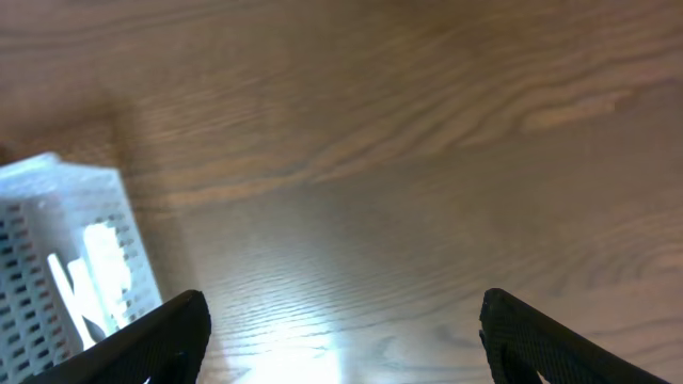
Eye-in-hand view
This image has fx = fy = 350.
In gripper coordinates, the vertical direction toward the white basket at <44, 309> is down.
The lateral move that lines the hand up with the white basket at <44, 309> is 30.1cm left.
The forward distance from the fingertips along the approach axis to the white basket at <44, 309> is 19.3cm.
